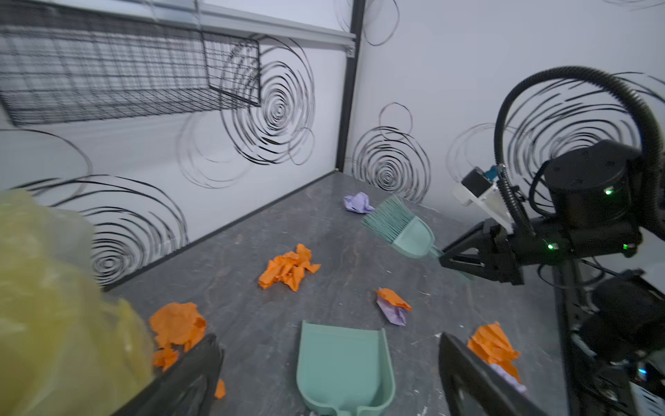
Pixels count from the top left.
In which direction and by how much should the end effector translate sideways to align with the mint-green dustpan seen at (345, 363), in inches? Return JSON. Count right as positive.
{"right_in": 1.0}
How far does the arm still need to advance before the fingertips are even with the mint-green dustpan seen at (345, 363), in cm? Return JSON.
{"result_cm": 16.6}
